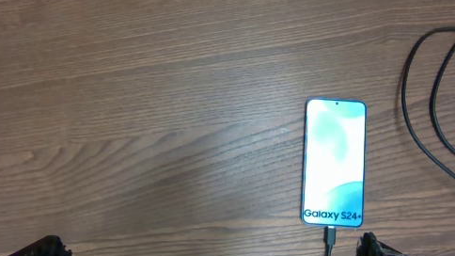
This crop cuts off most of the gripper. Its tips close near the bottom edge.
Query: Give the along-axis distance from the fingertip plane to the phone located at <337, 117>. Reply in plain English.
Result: The phone located at <337, 117> is 29.2 cm ahead.
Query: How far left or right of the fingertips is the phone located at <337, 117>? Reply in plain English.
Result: It comes to 15.4 cm to the right.
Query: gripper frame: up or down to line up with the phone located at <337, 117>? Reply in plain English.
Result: Move the gripper down.
